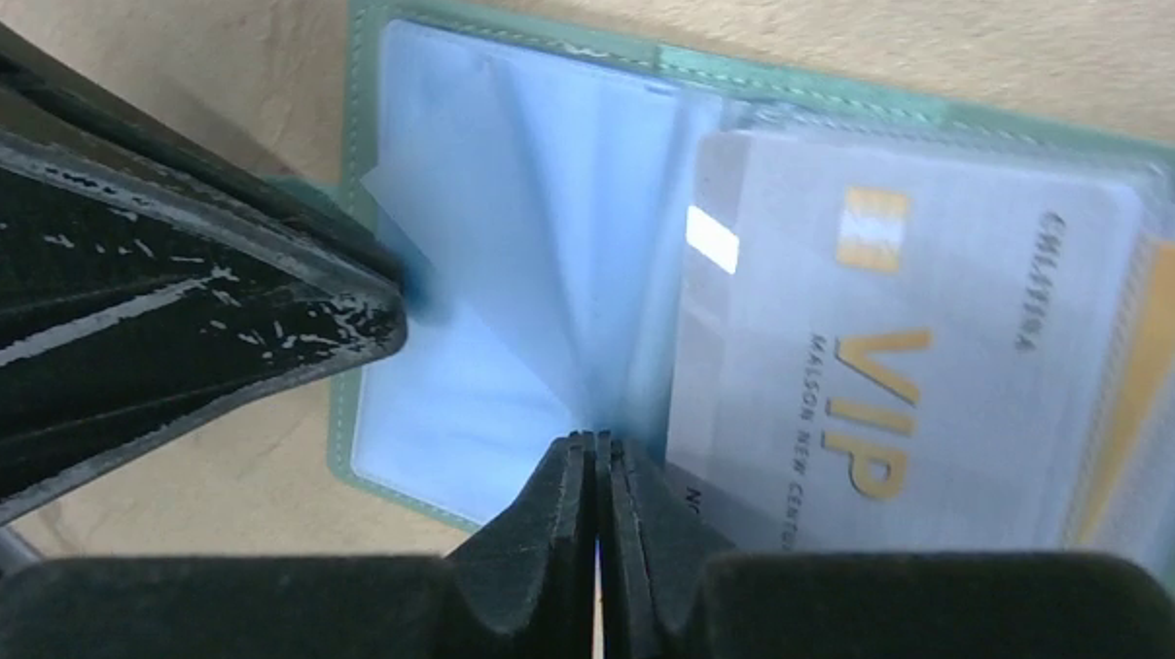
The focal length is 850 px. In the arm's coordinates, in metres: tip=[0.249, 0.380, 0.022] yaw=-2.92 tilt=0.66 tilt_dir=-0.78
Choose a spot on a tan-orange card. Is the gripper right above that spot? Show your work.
Tan-orange card: at (1156, 343)
Going straight down, the gripper lands at: (622, 455)
Gap right in the image ≈ 0.082 m
Gap up in the image ≈ 0.032 m
Image right, in the arm's axes = (cos(yaw), sin(yaw)) = (cos(-2.92), sin(-2.92)) = (-0.976, -0.220)
Image up, in the arm's axes = (-sin(yaw), cos(yaw)) = (0.220, -0.976)
Move = gap right * image right + gap up * image up = 0.082 * (-0.976, -0.220) + 0.032 * (0.220, -0.976) = (-0.073, -0.049) m
Target = tip + move = (0.249, 0.380) + (-0.073, -0.049) = (0.176, 0.331) m
Length of the move = sqrt((-0.073)^2 + (-0.049)^2) = 0.088 m
Lined up (within 0.02 m)? 0.088 >= 0.02, so no
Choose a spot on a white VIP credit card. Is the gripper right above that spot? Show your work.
White VIP credit card: at (897, 343)
Going straight down, the gripper lands at: (622, 455)
Gap right in the image ≈ 0.048 m
Gap up in the image ≈ 0.032 m
Image right, in the arm's axes = (cos(yaw), sin(yaw)) = (cos(-2.92), sin(-2.92)) = (-0.976, -0.220)
Image up, in the arm's axes = (-sin(yaw), cos(yaw)) = (0.220, -0.976)
Move = gap right * image right + gap up * image up = 0.048 * (-0.976, -0.220) + 0.032 * (0.220, -0.976) = (-0.040, -0.042) m
Target = tip + move = (0.249, 0.380) + (-0.040, -0.042) = (0.209, 0.338) m
Length of the move = sqrt((-0.040)^2 + (-0.042)^2) = 0.058 m
Lined up (within 0.02 m)? 0.058 >= 0.02, so no
